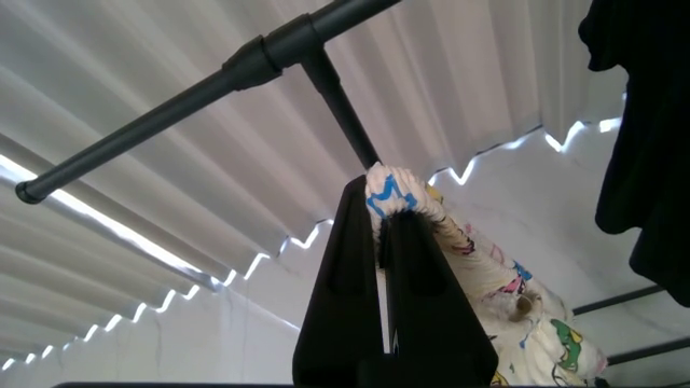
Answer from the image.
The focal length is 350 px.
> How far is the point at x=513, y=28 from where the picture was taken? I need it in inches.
Approx. 40.3 in.
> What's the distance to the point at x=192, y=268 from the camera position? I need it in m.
Approx. 1.569 m.
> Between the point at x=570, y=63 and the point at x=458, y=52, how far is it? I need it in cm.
Approx. 37.9 cm.
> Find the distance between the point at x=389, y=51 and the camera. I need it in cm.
Approx. 101.7 cm.
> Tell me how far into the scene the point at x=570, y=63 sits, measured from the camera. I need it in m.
Approx. 1.104 m.
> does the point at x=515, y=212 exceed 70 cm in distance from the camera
Yes.
